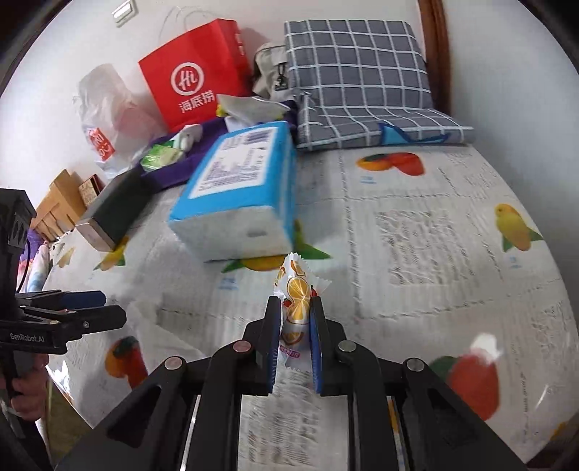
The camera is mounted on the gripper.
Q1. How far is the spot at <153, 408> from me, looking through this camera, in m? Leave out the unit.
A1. 0.046

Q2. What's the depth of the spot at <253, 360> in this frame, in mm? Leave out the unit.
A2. 72

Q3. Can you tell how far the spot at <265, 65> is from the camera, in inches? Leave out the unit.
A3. 14.1

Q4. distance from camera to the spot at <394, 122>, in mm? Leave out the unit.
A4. 254

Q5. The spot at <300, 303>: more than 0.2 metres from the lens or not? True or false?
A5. False

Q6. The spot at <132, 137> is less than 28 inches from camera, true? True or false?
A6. True

